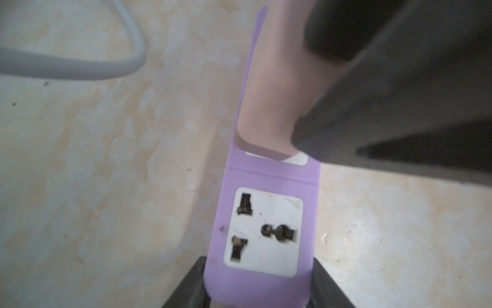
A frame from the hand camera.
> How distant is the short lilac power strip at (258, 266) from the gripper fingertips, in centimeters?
2.8 cm.
